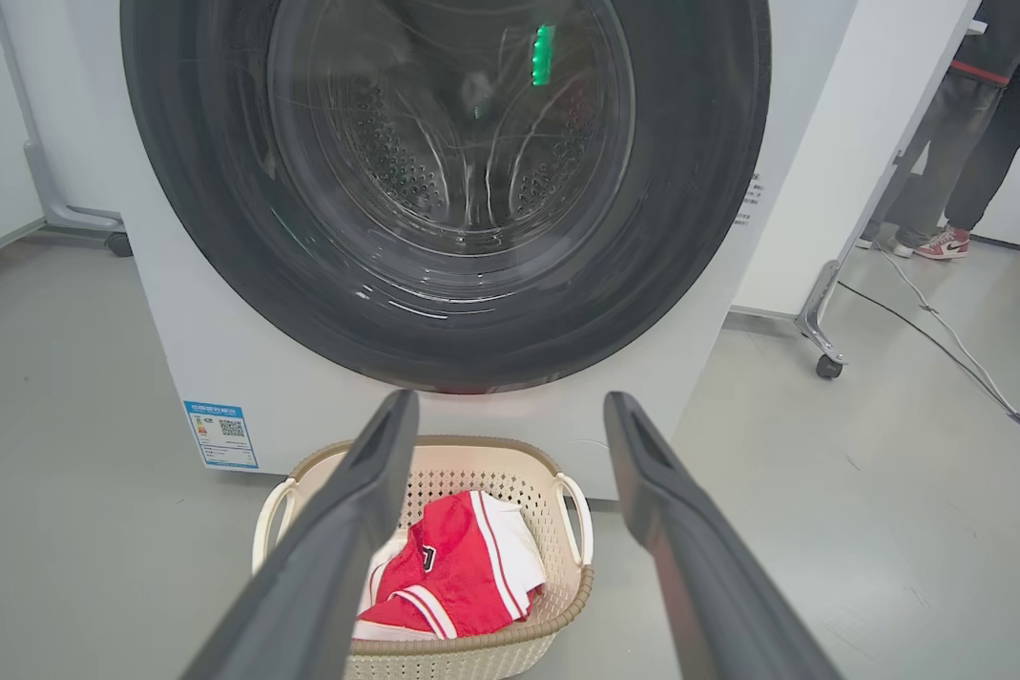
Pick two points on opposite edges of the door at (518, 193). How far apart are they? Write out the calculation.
Real size ≈ 45.8 cm
Edges: (164, 193), (744, 193)
Size in the image = 744 − 164 = 580 px
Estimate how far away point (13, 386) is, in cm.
57.6
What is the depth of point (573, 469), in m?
0.613
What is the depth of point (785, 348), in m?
1.110
